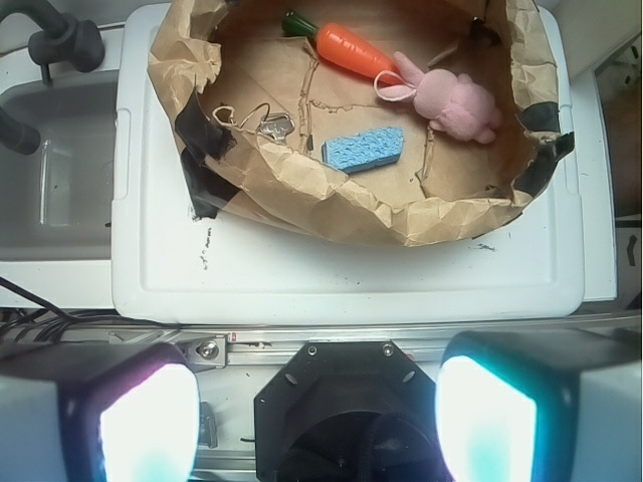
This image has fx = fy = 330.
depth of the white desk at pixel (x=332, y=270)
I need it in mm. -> Approx. 287 mm.
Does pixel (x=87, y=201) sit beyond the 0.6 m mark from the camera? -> No.
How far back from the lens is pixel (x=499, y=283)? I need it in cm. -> Approx. 28.6 cm.
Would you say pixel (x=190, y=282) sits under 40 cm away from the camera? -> Yes.
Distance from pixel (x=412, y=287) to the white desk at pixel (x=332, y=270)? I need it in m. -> Approx. 0.071 m.
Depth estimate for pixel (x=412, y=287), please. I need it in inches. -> Approx. 11.3 in.
